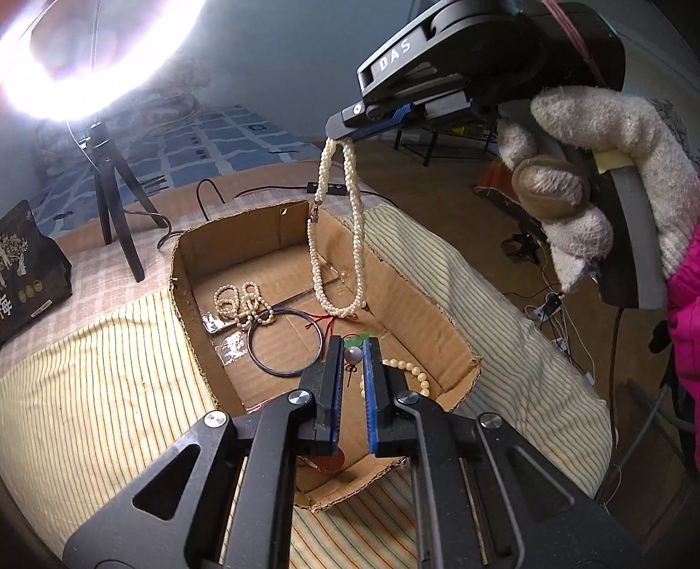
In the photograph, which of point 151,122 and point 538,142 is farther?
point 151,122

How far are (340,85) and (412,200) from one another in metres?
1.02

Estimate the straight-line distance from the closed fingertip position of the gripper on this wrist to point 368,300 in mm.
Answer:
151

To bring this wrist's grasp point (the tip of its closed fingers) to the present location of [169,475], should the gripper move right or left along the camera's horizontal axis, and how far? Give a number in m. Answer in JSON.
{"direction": "left", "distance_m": 0.046}

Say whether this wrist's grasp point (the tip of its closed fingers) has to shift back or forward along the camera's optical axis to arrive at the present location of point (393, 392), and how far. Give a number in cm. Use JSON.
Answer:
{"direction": "back", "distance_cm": 4.7}

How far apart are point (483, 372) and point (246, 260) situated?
29.6 centimetres

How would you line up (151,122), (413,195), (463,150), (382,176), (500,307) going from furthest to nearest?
(463,150)
(382,176)
(413,195)
(151,122)
(500,307)

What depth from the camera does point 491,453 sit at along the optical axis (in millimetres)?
51

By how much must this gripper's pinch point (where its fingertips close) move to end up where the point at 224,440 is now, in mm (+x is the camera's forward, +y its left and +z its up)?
(-72, 34, -10)

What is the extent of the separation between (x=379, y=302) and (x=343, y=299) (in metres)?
0.04

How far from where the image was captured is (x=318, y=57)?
1271 mm

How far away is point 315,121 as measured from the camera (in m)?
1.61

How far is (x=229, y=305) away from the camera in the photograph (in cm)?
25.1

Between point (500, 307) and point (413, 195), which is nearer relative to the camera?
point (500, 307)

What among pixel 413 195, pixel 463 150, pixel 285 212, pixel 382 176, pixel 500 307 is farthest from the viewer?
pixel 463 150

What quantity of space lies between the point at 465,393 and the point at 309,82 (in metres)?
1.82

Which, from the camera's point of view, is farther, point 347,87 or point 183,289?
point 347,87

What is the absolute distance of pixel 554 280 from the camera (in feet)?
3.31

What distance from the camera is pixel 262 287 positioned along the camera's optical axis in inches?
10.88

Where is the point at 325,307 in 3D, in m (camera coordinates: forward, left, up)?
(0.266, 0.025, -0.030)

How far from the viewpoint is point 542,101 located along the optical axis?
0.06 metres

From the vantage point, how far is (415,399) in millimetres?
77

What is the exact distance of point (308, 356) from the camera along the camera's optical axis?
23.2 cm

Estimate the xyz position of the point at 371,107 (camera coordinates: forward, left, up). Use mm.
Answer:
(130, -12, 95)

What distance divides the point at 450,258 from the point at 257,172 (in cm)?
39.9

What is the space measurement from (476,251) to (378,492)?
3.432 feet

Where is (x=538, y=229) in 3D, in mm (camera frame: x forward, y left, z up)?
(1275, -1088, 277)
